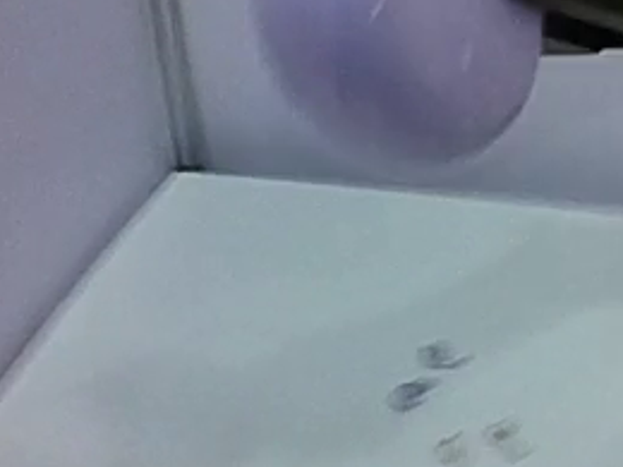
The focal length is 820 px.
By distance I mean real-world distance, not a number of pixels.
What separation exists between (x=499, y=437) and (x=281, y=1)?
51.0 centimetres

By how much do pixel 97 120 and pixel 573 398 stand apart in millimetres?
518

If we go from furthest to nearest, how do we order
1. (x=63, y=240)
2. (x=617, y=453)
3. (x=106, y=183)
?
(x=106, y=183) → (x=63, y=240) → (x=617, y=453)

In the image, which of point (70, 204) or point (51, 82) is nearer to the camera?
point (51, 82)

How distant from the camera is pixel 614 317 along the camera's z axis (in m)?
0.643

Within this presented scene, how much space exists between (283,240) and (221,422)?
232 mm

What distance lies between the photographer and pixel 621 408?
0.560 m

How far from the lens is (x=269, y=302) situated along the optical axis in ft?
2.318

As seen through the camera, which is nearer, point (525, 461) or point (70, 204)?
point (525, 461)

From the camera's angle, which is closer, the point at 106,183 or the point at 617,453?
the point at 617,453

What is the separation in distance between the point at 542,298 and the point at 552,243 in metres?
0.083

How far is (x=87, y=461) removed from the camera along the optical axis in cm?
57.6

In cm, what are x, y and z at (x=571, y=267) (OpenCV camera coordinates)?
(23.2, 3.0, 70.2)

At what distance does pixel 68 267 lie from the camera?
770 mm

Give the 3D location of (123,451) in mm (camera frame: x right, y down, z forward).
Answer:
(-143, 158, 580)

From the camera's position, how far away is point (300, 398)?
23.87 inches

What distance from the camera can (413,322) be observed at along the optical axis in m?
0.664

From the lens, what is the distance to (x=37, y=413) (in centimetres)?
62.3

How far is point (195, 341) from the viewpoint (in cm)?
67.4

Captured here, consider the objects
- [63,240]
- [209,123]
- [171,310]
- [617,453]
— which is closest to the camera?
[617,453]

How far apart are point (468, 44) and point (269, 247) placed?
683mm

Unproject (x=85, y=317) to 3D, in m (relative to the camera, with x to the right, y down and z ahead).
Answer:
(-0.205, 0.073, 0.714)

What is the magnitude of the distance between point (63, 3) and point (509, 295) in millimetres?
479
